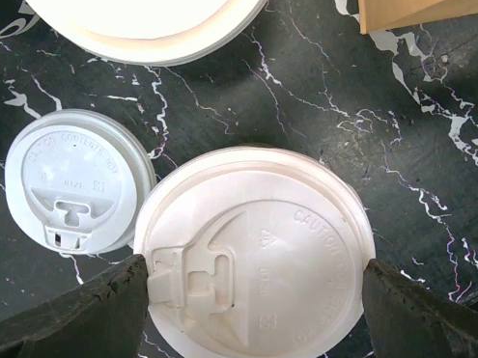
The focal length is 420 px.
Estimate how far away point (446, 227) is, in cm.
26.8
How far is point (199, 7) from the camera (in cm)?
11.8
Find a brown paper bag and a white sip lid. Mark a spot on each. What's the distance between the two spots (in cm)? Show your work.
Brown paper bag: at (401, 3), depth ≈ 15.8 cm
White sip lid: at (253, 240), depth ≈ 14.0 cm
Gap in the image plane ≈ 10.6 cm
Depth gap = 15.8 - 14.0 = 1.8 cm
Total distance = sqrt(gap in the image plane^2 + depth gap^2) = sqrt(10.6^2 + 1.8^2) = 10.8 cm
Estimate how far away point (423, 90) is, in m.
0.24
